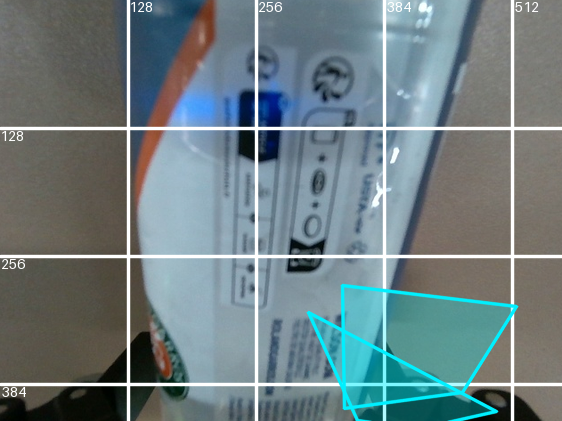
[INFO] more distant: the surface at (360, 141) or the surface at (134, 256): the surface at (134, 256)
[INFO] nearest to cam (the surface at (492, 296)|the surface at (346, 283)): the surface at (346, 283)
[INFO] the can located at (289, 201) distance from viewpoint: 7.1 centimetres
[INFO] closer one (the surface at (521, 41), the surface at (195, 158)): the surface at (195, 158)
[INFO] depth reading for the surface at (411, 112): 7.4 centimetres
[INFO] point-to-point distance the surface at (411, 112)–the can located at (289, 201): 3.2 centimetres
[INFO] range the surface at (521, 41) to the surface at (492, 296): 9.8 centimetres
